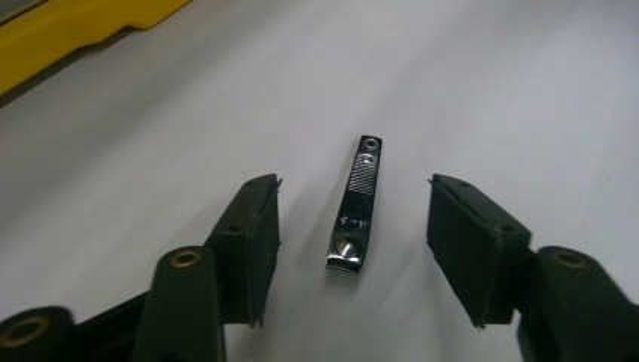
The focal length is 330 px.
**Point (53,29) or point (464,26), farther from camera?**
point (464,26)

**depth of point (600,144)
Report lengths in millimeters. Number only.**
143

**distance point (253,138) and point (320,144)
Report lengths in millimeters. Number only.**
28

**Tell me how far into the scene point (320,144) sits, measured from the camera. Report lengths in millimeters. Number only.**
137

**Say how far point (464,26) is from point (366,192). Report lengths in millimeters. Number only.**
122

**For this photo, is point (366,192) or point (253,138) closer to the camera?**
point (366,192)

